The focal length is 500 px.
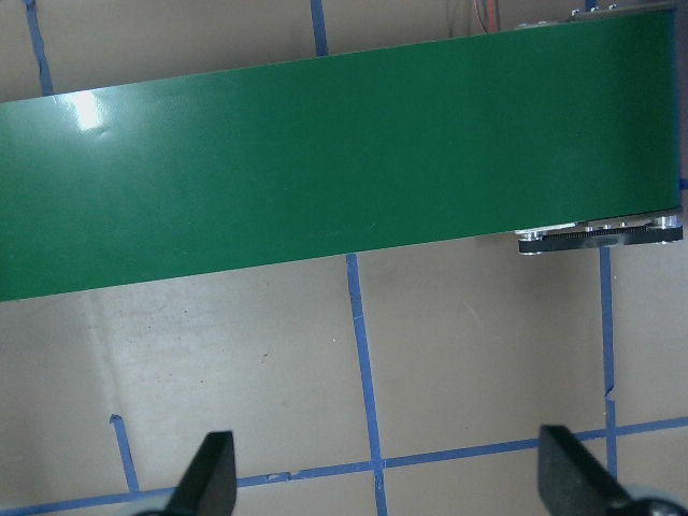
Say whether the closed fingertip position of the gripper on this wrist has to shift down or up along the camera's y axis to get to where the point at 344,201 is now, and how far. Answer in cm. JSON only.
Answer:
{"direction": "up", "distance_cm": 10.2}

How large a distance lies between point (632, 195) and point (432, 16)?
8.78 inches

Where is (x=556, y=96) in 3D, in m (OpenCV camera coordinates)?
(0.159, -0.122, 0.378)

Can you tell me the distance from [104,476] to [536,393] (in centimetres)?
43.9

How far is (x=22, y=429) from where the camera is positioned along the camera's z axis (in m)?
0.489

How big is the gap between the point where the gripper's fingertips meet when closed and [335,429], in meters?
0.356

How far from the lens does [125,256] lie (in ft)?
1.298

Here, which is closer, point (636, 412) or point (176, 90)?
point (176, 90)

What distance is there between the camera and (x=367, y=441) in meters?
0.500

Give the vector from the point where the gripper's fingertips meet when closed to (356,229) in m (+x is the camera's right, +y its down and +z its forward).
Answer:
(-0.004, -0.080, 0.232)

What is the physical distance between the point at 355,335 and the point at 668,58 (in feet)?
1.124

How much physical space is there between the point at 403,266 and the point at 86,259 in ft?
0.886

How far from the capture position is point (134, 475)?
1.642 ft

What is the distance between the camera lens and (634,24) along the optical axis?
1.213 feet

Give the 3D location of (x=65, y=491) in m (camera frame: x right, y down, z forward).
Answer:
(-0.284, 0.236, 0.502)

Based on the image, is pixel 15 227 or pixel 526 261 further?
pixel 526 261

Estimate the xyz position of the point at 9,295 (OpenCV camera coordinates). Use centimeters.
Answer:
(-26.9, 3.0, 39.7)

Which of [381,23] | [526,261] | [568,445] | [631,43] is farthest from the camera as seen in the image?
[526,261]

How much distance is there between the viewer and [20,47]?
0.429 meters

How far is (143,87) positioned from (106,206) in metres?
0.096

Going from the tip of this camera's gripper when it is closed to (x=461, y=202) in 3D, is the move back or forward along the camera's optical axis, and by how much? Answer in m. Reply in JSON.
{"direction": "forward", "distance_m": 0.229}

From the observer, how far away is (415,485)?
0.509 m

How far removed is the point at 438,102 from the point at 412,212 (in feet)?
0.276

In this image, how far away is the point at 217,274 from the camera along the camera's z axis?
0.467 metres

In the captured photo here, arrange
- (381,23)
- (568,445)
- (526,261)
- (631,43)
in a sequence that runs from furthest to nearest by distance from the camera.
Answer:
(526,261) → (381,23) → (631,43) → (568,445)

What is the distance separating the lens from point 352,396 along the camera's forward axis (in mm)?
491

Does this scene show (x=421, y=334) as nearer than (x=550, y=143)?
No
